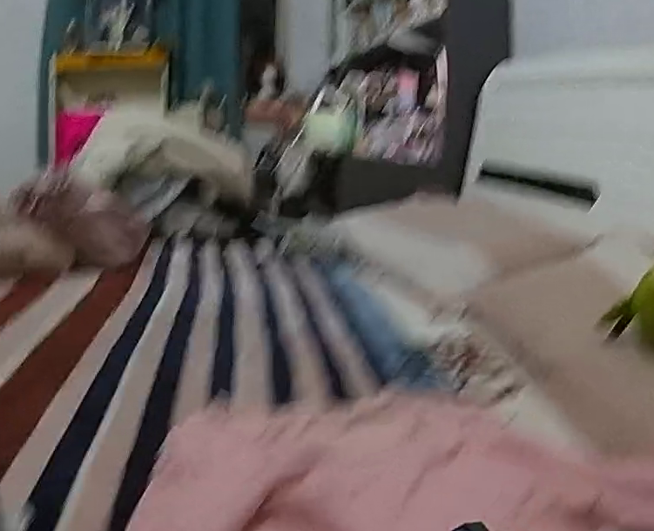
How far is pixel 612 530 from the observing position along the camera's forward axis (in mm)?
380

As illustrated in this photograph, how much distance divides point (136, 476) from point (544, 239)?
38.76 inches

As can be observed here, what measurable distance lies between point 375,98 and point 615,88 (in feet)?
4.673

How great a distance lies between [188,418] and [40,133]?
2823 mm

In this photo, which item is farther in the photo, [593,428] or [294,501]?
[593,428]

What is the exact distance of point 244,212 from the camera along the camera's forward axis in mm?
2134

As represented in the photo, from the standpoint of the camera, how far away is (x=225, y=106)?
2899 mm

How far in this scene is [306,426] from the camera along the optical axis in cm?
50.6

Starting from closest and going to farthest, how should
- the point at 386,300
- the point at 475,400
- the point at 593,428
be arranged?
the point at 593,428
the point at 475,400
the point at 386,300

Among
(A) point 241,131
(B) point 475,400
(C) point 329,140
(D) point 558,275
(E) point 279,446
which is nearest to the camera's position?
(E) point 279,446

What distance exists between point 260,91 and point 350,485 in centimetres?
295.6

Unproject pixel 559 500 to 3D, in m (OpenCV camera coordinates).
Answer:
(0.214, 0.191, 0.407)

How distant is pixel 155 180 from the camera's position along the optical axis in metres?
1.838

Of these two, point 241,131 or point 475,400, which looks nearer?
point 475,400

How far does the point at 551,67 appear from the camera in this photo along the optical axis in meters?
1.298

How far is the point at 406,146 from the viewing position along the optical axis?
1.987 meters

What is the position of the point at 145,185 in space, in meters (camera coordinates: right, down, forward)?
(-0.631, -0.300, 1.825)

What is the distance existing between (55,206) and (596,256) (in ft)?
3.447

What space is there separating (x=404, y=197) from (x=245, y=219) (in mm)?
722

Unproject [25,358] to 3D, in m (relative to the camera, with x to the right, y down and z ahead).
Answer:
(-0.388, 0.110, 0.605)

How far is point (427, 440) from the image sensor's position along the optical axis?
51.1 centimetres

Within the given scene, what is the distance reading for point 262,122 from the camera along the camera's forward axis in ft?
10.112

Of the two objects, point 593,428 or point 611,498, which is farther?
point 593,428
